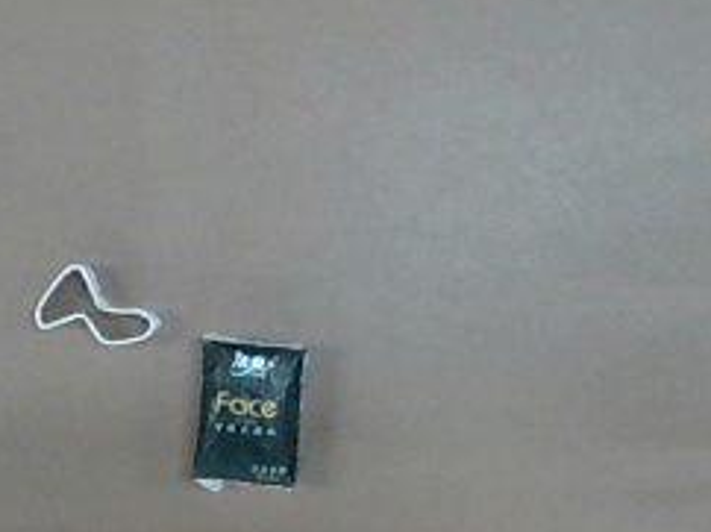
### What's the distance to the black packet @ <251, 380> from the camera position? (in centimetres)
57.9 cm

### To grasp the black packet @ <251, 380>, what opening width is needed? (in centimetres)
5.0 cm

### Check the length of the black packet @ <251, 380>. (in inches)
2.8 in

